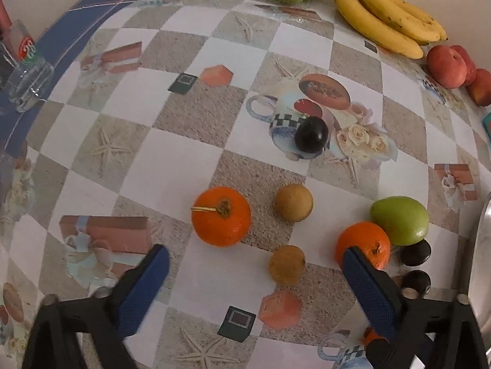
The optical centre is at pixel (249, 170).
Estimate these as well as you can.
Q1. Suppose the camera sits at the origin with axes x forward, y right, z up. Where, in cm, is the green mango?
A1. 12.8, 10.1, -2.6

